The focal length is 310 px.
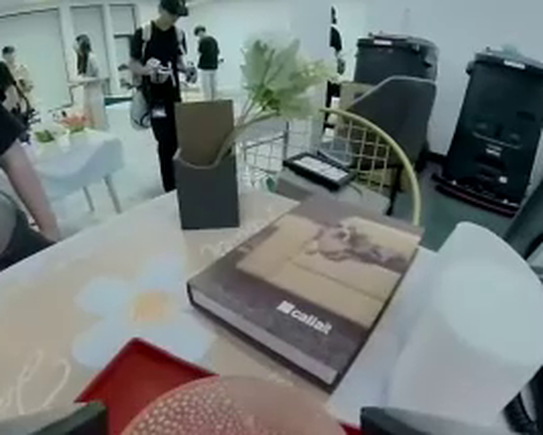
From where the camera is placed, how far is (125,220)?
43.3cm

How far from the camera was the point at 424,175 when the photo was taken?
8.321 ft

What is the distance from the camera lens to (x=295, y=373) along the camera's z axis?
224 millimetres

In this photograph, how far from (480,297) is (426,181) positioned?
2.586 m

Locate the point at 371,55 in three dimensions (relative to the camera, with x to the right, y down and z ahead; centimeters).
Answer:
(74.7, -119.9, 214.6)

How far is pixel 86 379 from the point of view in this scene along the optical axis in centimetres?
20.3

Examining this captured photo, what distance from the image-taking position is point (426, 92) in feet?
3.939

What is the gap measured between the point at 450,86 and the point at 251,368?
2.922m

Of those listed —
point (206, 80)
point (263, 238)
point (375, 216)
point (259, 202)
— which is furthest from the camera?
point (206, 80)

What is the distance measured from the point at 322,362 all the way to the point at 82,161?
68.91 inches

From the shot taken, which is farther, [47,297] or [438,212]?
[438,212]

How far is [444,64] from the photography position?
2.348m

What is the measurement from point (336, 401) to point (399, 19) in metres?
3.087

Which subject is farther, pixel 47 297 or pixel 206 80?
pixel 206 80

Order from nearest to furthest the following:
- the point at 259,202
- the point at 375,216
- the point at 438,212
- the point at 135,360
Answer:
the point at 135,360
the point at 375,216
the point at 259,202
the point at 438,212

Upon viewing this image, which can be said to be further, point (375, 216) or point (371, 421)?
point (375, 216)

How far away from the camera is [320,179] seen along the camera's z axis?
69.7 cm

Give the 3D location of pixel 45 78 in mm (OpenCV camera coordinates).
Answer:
(-3561, -2366, 4031)

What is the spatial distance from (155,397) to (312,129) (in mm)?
2531

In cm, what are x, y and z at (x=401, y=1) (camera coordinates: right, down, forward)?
(114.6, -187.7, 233.9)

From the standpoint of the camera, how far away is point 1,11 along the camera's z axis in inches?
125.87

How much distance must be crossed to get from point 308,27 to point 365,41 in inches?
16.93

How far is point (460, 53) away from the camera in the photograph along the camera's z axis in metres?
2.248
